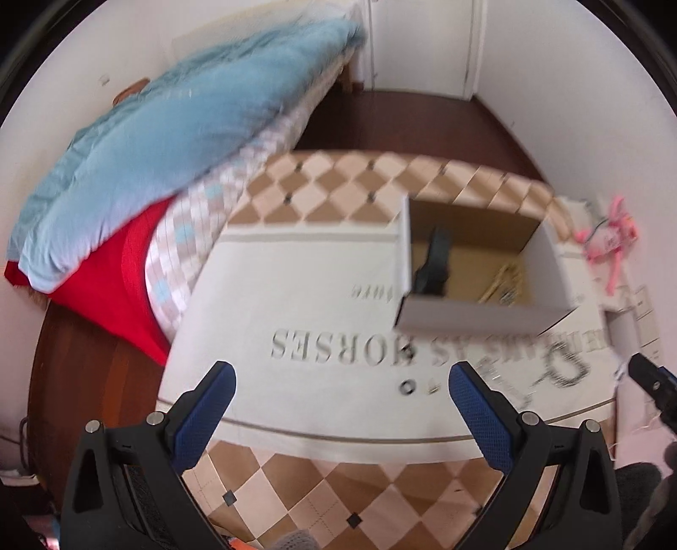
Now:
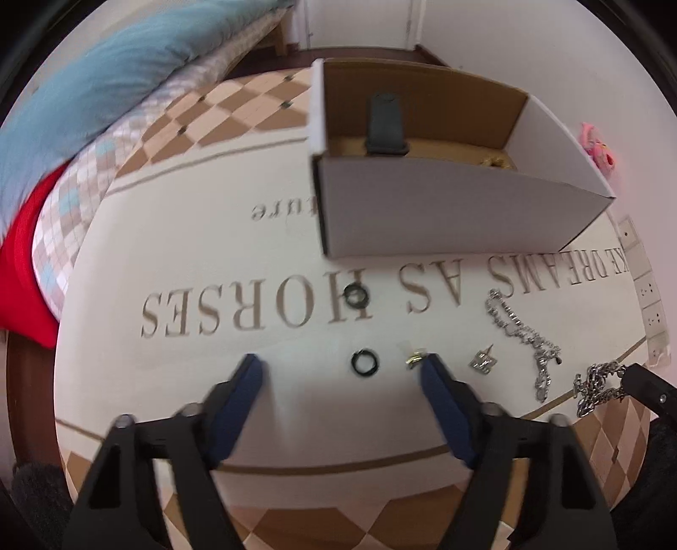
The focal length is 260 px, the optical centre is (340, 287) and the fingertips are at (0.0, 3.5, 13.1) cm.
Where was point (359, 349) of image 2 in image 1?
[406, 380]
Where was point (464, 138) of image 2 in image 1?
[492, 246]
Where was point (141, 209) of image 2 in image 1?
[262, 264]
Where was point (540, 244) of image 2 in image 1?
[525, 330]
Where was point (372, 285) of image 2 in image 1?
[418, 346]
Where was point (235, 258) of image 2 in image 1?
[339, 317]
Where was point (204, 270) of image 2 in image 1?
[317, 320]
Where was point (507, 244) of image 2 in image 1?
[502, 329]
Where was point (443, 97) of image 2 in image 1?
[480, 222]
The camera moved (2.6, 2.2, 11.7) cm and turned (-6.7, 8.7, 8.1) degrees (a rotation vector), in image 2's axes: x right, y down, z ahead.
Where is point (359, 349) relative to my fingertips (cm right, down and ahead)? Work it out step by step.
Same point in image 1: (406, 380)
Lens distortion: too large to triangulate
Estimated depth ≈ 12.6 cm
Right of the camera = (x - centre x) · depth / focal length = (359 - 340) · 12.6 / 260 = 0.9 cm
Down from the camera = (y - centre y) · depth / focal length = (349 - 287) · 12.6 / 260 = 3.0 cm
From the fingertips = (right, down, depth) - fingertips = (0.9, 3.0, 12.6) - (0.0, 3.5, 13.1) = (0.9, -0.5, -0.5) cm
If I closed now, would that point be between the fingertips? yes
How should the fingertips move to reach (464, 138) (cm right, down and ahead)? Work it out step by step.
Same point in image 1: (492, 246)
Lens distortion: too large to triangulate
Estimated depth ≈ 18.4 cm
Right of the camera ≈ 11.0 cm
Down from the camera ≈ -13.2 cm
From the fingertips = (right, down, depth) - fingertips = (11.0, -13.2, 18.4) - (0.0, 3.5, 13.1) = (11.0, -16.7, 5.3) cm
If I closed now, would that point be between the fingertips? no
